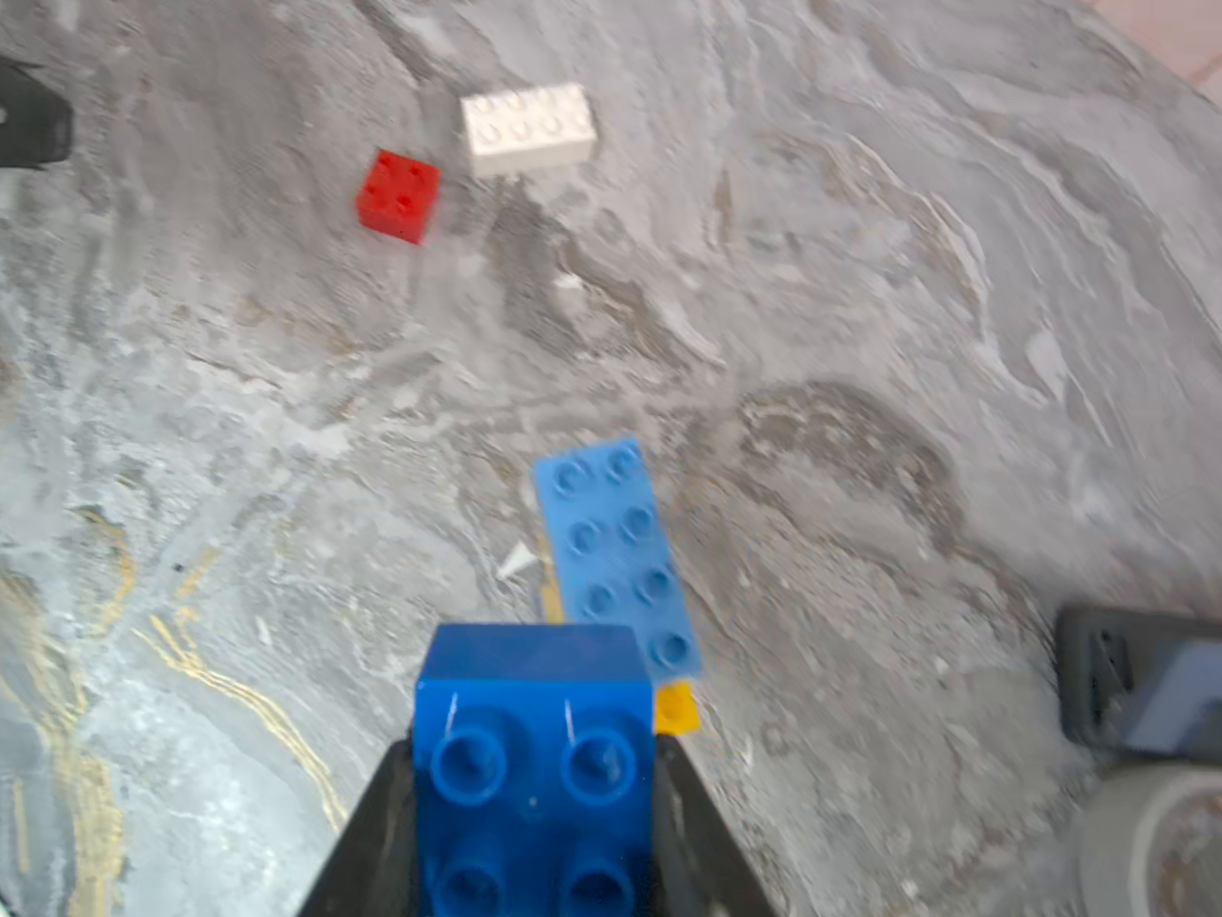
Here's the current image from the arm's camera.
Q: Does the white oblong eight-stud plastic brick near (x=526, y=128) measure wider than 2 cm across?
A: yes
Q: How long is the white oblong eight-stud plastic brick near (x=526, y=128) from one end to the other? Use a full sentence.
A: In the real world, the longest dimension of the white oblong eight-stud plastic brick near (x=526, y=128) is about 6.5 cm.
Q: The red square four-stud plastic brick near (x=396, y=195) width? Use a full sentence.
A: The span of the red square four-stud plastic brick near (x=396, y=195) from edge to edge is 3.4 cm.
